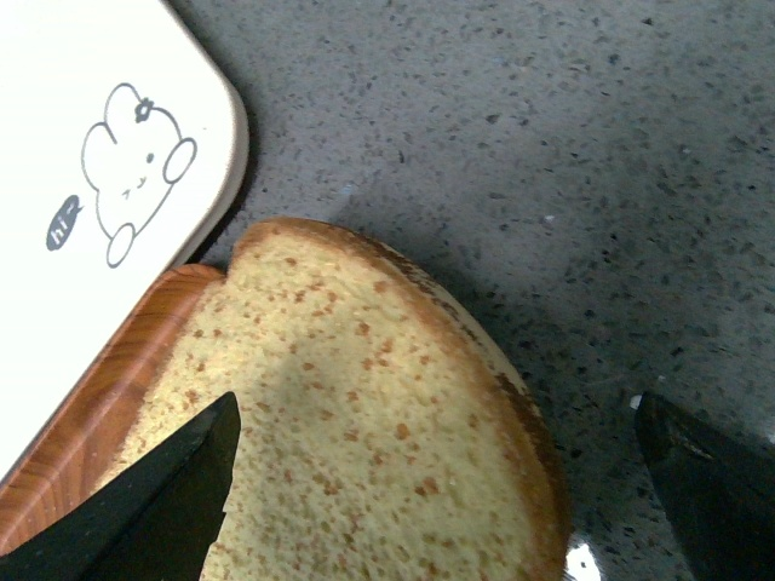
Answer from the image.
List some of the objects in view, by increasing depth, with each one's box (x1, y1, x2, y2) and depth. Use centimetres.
- toasted bread slice: [102, 218, 570, 581]; 9.4 cm
- brown wooden plate: [0, 265, 223, 554]; 20.6 cm
- white cutting board: [0, 0, 248, 479]; 20.7 cm

